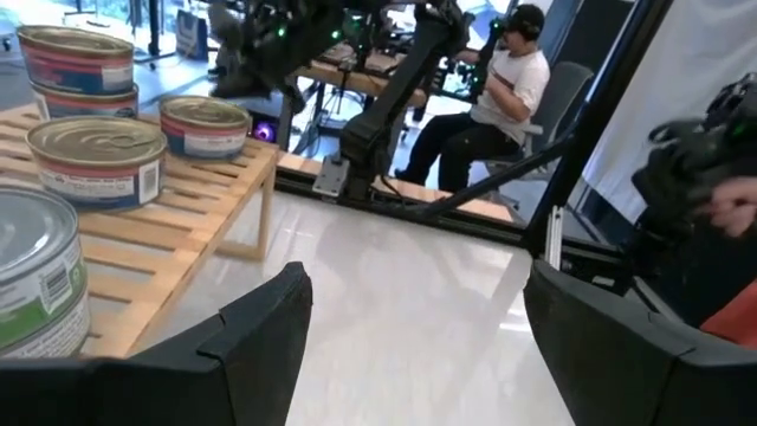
(1) If this photo were rotated a quarter turn clockwise, which part would the tin seen at (204, 122) end up in, top or bottom?
Solution: top
(2) To centre the tin seen at (204, 122) in the photo, should the camera be panned left or right?
Solution: left
